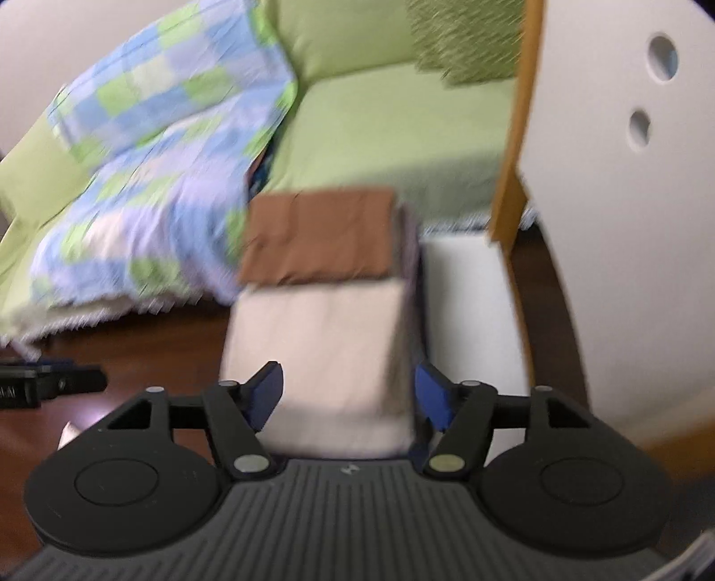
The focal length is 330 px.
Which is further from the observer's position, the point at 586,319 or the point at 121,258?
the point at 121,258

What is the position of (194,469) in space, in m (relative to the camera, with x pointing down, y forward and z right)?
(0.034, 0.050, -0.029)

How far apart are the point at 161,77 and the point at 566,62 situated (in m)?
1.199

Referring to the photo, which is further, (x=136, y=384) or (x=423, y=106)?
(x=136, y=384)

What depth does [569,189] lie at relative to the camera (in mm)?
229

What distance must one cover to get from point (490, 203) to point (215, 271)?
26.69 inches

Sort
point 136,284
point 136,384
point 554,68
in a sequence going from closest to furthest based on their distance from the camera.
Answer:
point 554,68, point 136,284, point 136,384

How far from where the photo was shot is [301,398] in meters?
0.262

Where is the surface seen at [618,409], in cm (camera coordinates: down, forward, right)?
(8.3, 15.7, 18.3)

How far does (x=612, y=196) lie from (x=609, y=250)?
38 mm

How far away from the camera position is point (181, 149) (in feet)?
2.728

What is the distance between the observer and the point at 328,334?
0.273m

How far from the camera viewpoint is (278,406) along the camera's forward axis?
0.897 feet

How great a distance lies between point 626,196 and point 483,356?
258mm

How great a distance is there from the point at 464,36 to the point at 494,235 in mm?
632

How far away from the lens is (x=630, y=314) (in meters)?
0.155

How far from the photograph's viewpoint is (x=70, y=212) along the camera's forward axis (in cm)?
89.0

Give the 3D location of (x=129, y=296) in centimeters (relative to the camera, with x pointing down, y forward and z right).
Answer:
(2.9, 88.2, -69.7)

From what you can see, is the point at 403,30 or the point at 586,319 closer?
the point at 586,319

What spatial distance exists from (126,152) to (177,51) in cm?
50.3

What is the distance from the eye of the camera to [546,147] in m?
0.258

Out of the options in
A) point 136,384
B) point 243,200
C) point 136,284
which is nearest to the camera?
point 243,200

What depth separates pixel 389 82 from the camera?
84.0 cm
